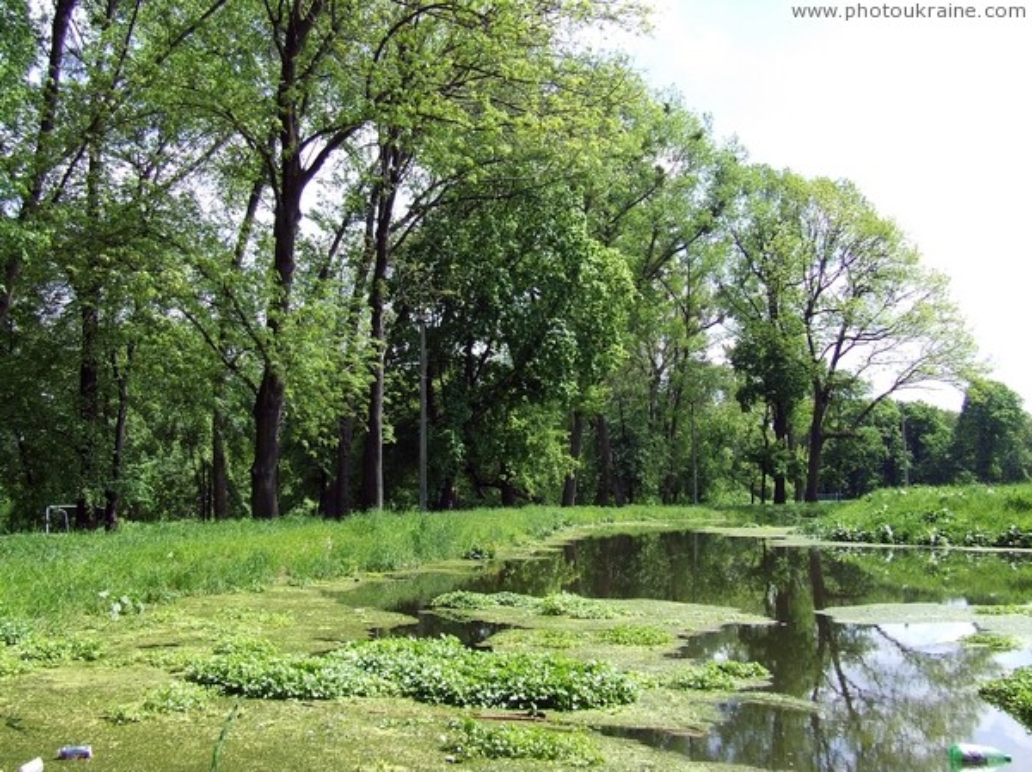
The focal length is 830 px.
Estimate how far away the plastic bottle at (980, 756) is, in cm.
508.6
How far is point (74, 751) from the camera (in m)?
4.766
